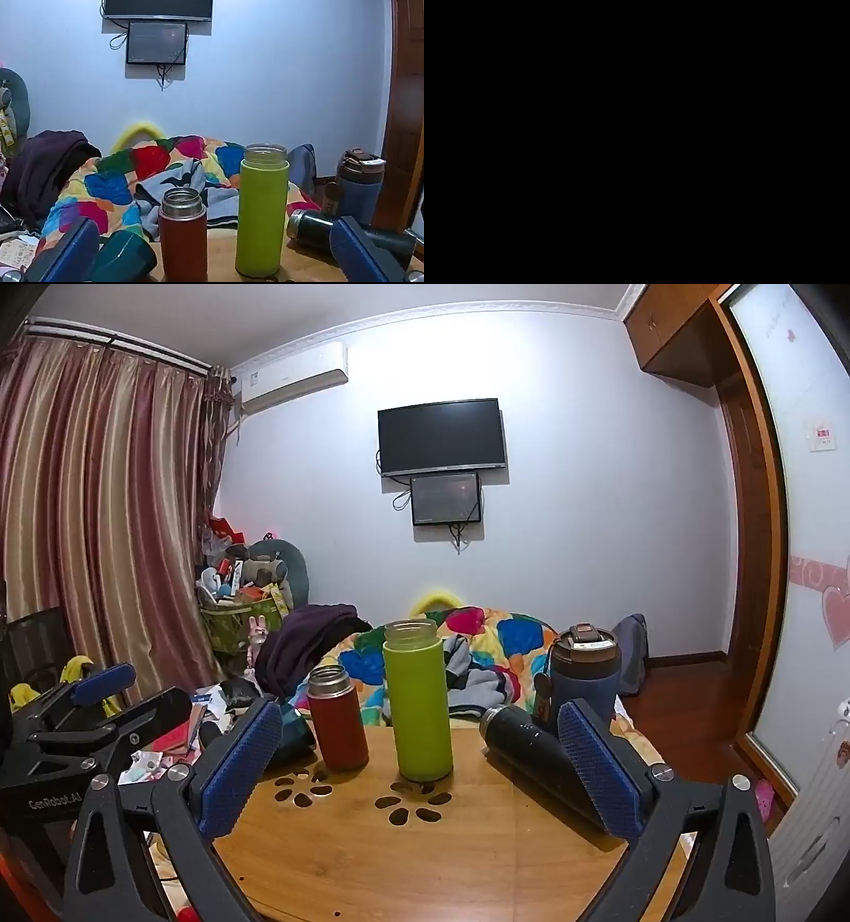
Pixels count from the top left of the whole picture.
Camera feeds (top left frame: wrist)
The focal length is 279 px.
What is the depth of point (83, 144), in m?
1.049
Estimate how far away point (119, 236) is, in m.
0.331
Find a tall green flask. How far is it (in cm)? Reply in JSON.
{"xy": [261, 211], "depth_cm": 33.6}
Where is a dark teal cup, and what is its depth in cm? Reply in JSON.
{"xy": [120, 265], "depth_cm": 29.2}
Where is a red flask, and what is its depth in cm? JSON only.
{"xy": [183, 236], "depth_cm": 31.8}
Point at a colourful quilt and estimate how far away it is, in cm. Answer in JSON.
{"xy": [142, 173], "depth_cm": 92.6}
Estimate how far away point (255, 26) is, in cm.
196.2
